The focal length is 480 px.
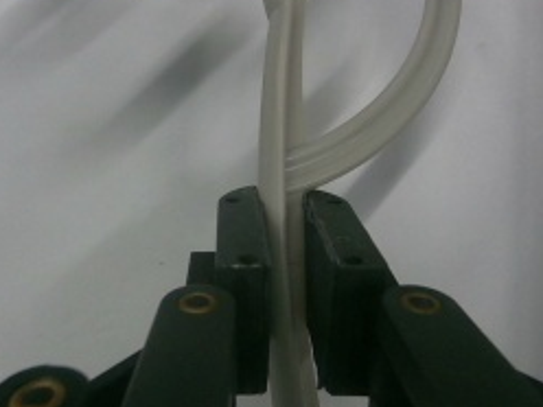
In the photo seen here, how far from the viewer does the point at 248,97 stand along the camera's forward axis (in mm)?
150

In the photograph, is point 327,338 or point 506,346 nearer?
point 327,338

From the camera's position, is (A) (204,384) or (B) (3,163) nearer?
(A) (204,384)

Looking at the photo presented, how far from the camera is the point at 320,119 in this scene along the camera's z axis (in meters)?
0.150

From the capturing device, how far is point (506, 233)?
0.145m

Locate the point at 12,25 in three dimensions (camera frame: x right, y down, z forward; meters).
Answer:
(-0.085, -0.059, 0.149)

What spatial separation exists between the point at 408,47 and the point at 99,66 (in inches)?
4.03

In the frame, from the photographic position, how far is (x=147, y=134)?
0.469 feet

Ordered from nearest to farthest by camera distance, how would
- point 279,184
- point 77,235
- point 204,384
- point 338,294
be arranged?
point 204,384, point 338,294, point 279,184, point 77,235

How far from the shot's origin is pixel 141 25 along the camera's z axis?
0.154m

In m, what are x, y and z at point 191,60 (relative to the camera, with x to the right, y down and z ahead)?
(-0.026, -0.047, 0.152)

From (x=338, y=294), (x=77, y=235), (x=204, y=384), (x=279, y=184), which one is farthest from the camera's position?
(x=77, y=235)

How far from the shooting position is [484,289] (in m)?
0.139

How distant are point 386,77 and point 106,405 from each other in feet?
0.431

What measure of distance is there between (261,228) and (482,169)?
0.299 ft

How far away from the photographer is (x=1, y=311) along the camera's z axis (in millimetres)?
123

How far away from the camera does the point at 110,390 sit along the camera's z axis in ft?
0.208

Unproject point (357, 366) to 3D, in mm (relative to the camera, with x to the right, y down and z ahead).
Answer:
(14, 27, 81)

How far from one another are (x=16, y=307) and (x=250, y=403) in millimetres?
68

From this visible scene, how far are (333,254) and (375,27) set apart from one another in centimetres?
11.0

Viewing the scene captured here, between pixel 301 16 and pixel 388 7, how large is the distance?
4.6 cm

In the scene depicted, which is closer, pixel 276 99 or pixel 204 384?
pixel 204 384

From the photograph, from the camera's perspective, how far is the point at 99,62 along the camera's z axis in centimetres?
14.9
